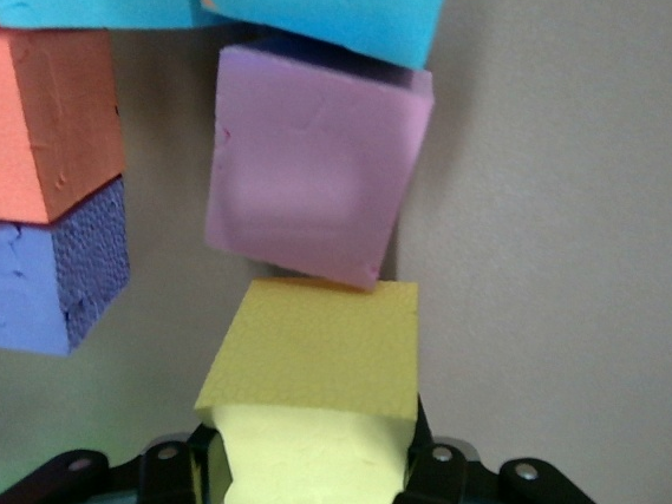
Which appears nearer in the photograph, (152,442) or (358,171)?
(358,171)

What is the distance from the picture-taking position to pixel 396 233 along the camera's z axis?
20.4 cm

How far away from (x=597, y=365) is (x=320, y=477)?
0.16 meters

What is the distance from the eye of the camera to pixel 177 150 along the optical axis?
0.20m

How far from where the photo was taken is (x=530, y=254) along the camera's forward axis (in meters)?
0.20

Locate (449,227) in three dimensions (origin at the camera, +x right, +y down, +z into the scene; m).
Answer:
(0.050, -0.011, 0.199)

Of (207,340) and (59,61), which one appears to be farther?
(207,340)

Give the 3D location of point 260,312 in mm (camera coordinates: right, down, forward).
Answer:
(-24, 19, 145)

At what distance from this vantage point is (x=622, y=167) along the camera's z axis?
6.88 inches

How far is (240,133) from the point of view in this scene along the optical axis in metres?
0.14

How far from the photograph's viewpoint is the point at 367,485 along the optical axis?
5.04 inches

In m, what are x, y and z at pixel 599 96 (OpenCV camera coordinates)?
(0.097, -0.058, 0.165)

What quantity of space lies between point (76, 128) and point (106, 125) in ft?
0.07

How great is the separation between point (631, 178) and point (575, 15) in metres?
0.07

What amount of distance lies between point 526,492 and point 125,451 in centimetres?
29.7

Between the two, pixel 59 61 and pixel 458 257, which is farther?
pixel 458 257

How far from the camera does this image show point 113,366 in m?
0.28

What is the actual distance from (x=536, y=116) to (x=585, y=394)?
0.15 meters

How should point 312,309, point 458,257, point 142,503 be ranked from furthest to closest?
point 458,257
point 312,309
point 142,503

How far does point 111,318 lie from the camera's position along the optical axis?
25.7cm

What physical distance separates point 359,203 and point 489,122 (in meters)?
0.07

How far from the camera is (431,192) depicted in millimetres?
193

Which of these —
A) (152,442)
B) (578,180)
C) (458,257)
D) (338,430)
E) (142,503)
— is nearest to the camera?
(142,503)
